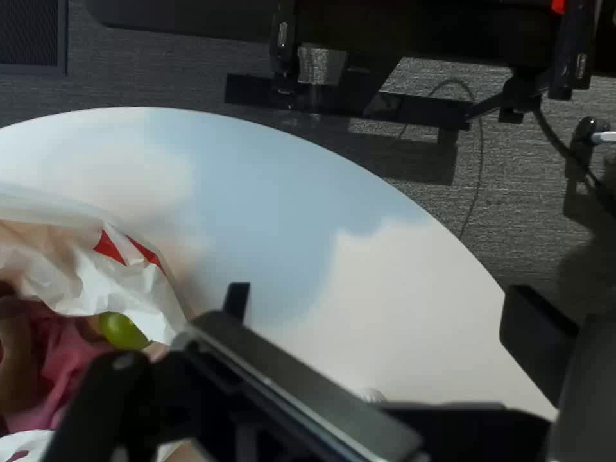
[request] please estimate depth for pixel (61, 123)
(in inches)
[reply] 19.6
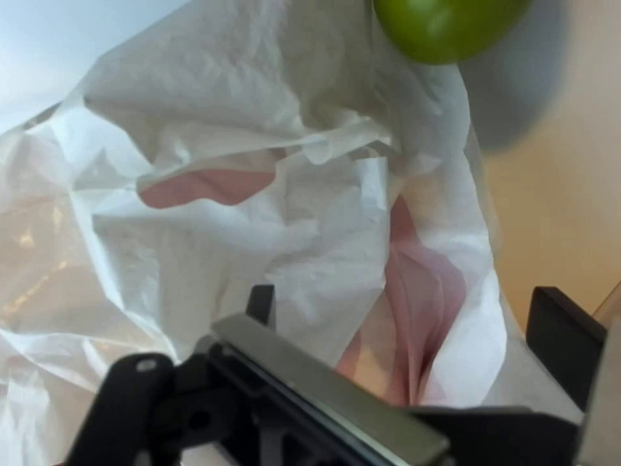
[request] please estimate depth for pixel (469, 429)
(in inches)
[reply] 3.5
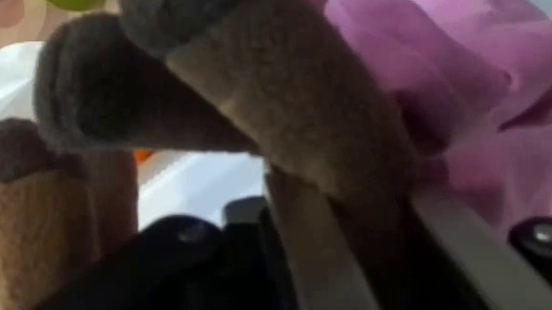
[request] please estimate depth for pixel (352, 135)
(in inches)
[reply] 4.8
